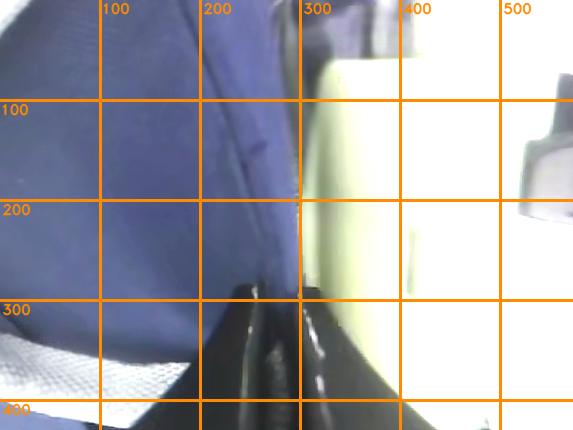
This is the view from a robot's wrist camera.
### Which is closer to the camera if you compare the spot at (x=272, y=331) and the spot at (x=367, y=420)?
the spot at (x=367, y=420)

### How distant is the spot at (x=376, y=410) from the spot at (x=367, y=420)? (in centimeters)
roughly 0.3 centimetres

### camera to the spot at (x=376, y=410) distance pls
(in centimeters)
roughly 7.5 centimetres

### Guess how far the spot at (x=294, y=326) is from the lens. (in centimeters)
roughly 10.4 centimetres

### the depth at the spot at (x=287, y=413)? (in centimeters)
roughly 10.4 centimetres

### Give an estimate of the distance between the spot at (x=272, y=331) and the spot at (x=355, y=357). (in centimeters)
roughly 2.6 centimetres

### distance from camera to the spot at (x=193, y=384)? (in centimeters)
roughly 8.1 centimetres

